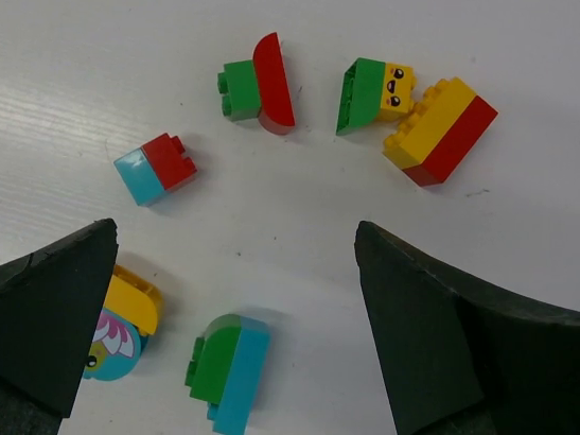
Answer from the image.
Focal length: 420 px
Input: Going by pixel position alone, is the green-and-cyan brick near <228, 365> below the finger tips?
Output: yes
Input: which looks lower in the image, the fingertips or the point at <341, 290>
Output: the point at <341, 290>
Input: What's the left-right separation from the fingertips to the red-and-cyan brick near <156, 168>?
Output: left: 2.1in
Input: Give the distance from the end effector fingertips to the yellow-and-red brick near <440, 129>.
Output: 7.4in
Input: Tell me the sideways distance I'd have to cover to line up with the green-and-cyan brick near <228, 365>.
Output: left: 0.3in
